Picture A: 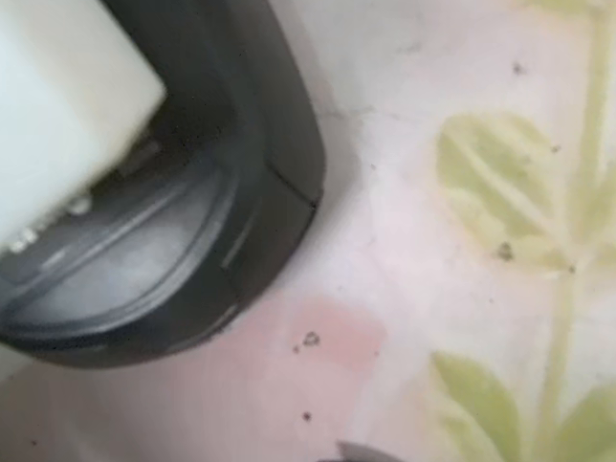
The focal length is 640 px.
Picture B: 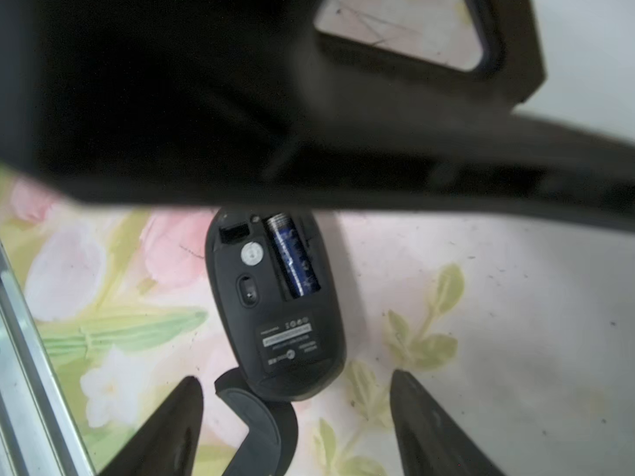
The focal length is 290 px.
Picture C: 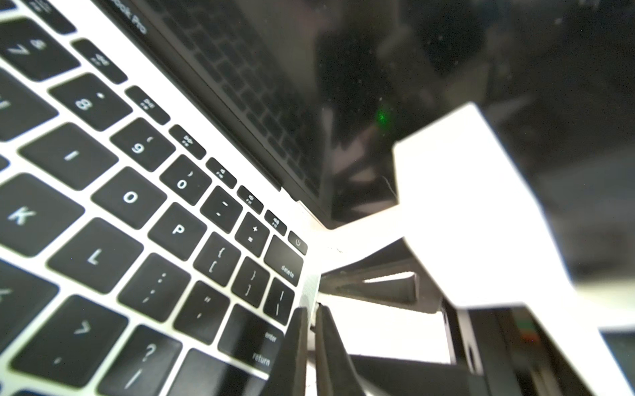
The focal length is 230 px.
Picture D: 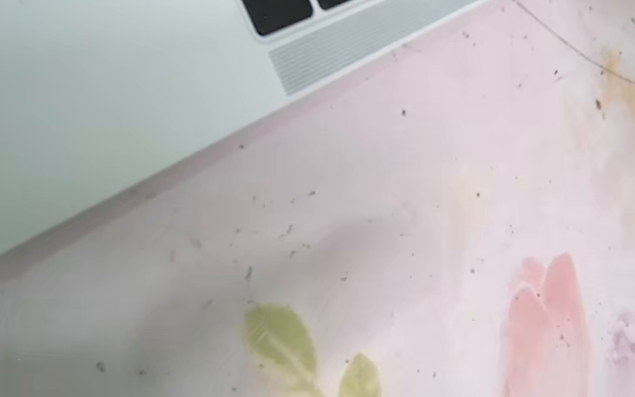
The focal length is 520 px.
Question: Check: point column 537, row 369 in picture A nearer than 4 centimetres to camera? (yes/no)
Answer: no

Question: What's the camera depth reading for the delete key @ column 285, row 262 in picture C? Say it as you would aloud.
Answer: twelve centimetres

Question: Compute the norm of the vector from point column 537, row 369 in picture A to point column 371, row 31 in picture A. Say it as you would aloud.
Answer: five centimetres

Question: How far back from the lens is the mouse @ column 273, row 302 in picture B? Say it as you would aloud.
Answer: fourteen centimetres

